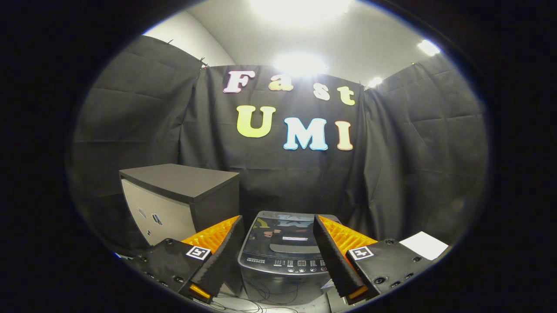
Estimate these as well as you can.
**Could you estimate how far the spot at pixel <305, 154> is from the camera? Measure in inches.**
18.7

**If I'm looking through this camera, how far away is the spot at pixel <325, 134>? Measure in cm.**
48.4

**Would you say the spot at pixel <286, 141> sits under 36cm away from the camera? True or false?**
False.

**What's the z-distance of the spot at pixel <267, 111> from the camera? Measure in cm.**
46.7

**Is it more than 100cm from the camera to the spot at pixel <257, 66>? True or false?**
False.

